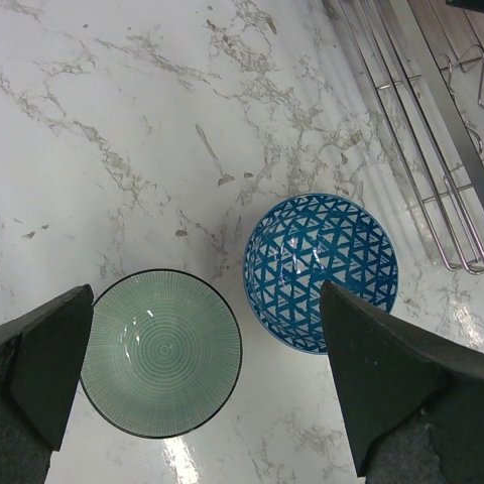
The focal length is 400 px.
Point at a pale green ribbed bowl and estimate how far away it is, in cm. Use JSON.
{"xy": [161, 365], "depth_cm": 30.8}
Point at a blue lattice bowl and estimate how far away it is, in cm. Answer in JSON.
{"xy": [317, 237], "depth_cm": 33.4}
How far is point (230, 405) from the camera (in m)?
0.324
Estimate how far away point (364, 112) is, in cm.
37.4
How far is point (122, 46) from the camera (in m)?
0.362
